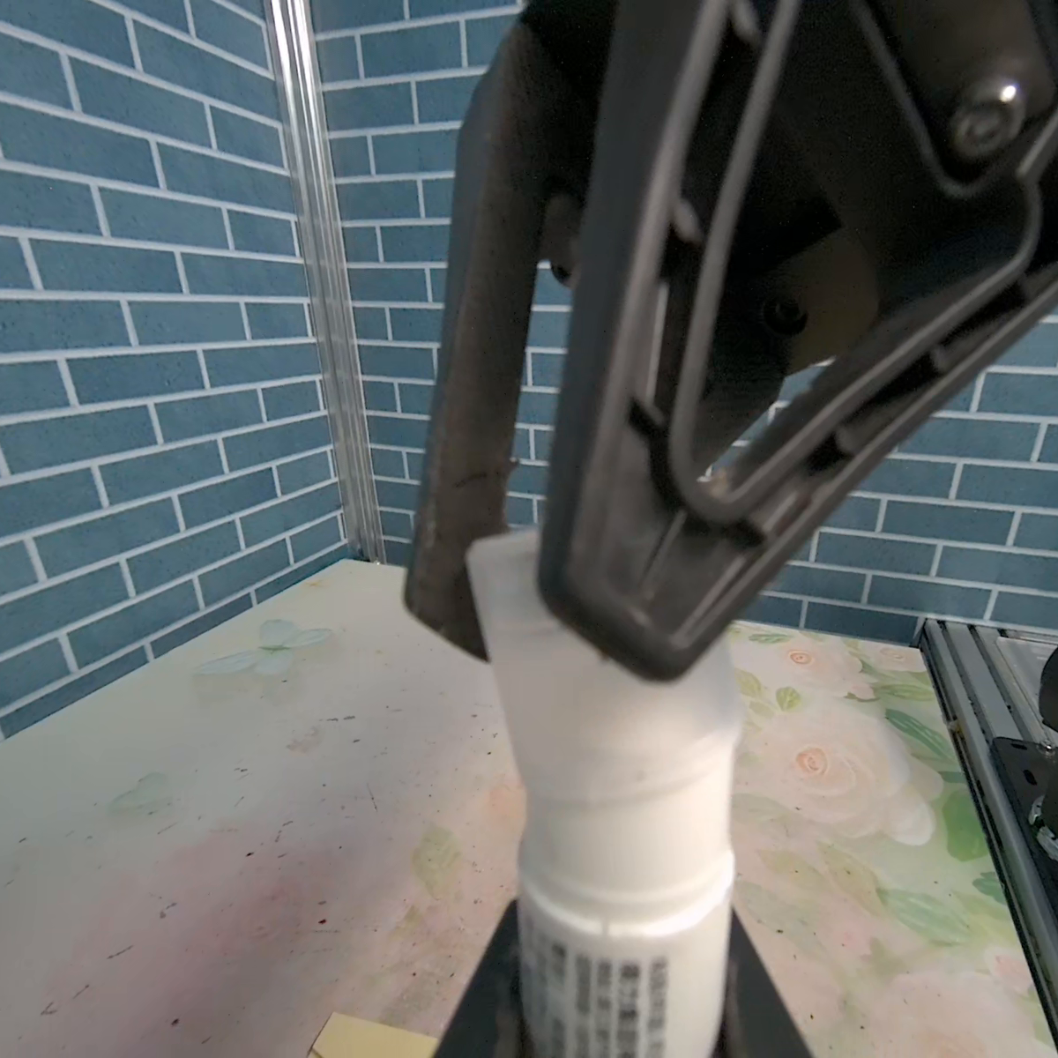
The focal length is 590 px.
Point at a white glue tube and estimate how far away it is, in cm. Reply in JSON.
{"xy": [632, 1008], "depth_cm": 6.1}
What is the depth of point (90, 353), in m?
0.496
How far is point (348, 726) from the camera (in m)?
0.480
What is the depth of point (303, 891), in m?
0.347
